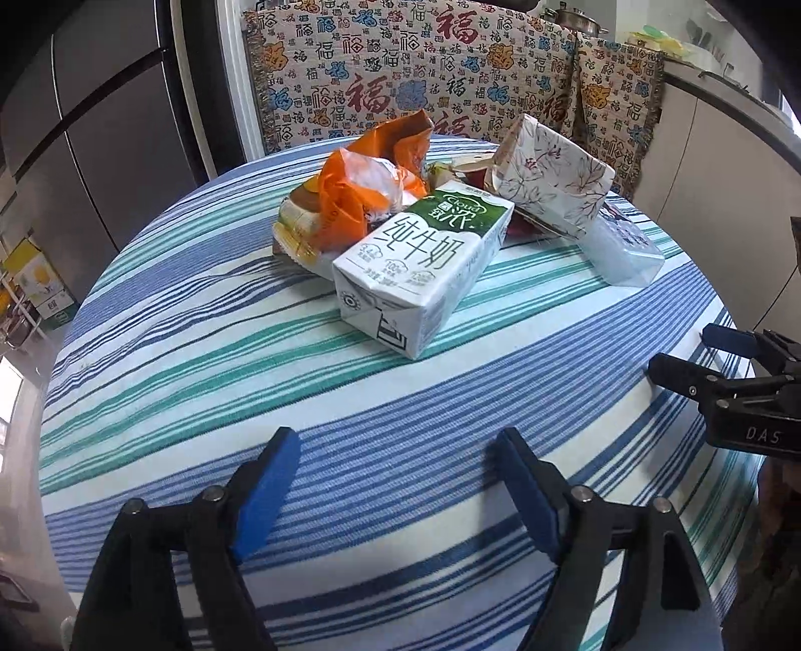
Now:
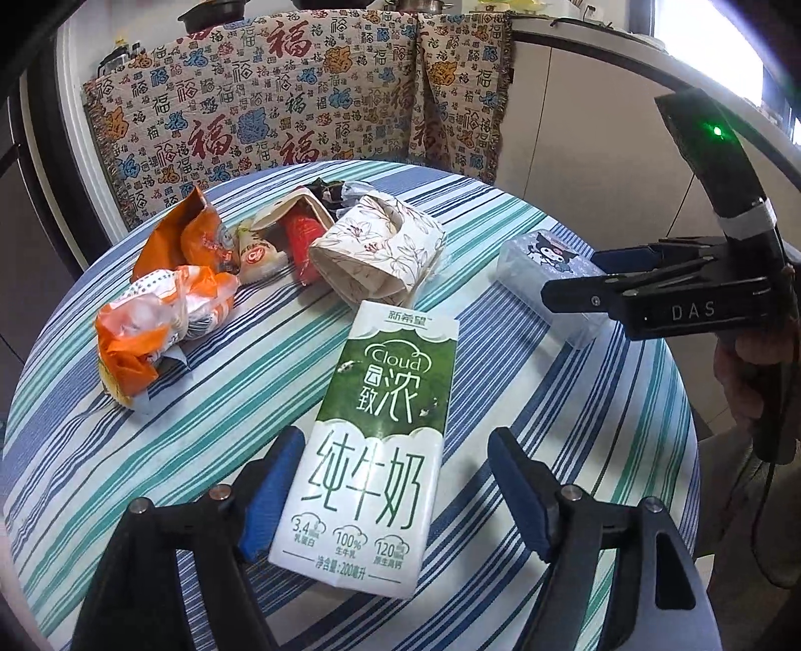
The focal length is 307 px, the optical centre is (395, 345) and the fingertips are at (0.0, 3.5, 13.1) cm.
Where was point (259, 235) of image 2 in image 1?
[464, 176]
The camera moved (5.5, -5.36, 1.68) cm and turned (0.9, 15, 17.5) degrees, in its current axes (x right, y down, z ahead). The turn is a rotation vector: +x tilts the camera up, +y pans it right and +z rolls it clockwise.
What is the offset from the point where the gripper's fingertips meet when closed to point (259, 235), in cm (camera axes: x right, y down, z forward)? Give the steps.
Match in image 1: (464, 176)
Lens distortion: too large to triangulate
Depth ≈ 21.7 cm
Right of the camera ≈ -10.9 cm
Down from the camera ≈ -8.8 cm
From the fingertips = (right, down, depth) - fingertips = (-10.9, -8.8, 21.7) - (0.0, 3.5, 13.1) = (-10.9, -12.3, 8.6) cm
Between the fingers? no
